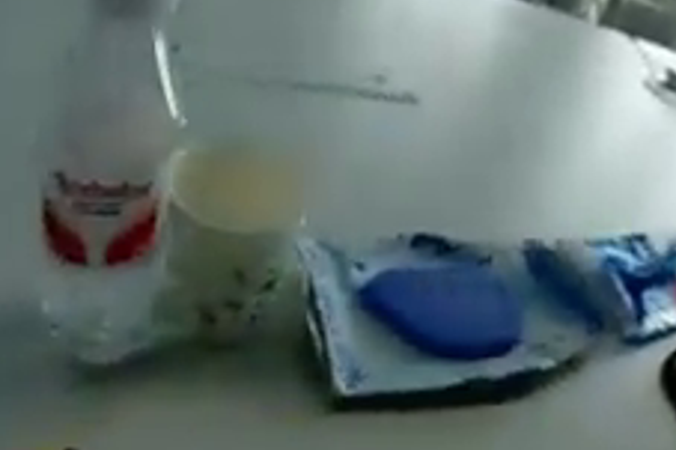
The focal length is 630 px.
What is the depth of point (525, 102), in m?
0.786
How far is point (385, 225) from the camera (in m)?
0.447
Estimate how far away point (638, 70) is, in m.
1.302
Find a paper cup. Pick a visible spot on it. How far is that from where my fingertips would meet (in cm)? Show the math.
Where the fingertips would meet: at (394, 431), depth: about 12.4 cm
Paper cup: at (236, 198), depth: about 28.5 cm
Forward = object depth - fingertip depth = 28.5 - 12.4 = 16.1 cm
Right of the fingertips: about -7.6 cm
Down from the fingertips: about -4.6 cm
Total distance = sqrt(forward^2 + right^2 + down^2) = sqrt(16.1^2 + (-7.6)^2 + (-4.6)^2) = 18.4 cm
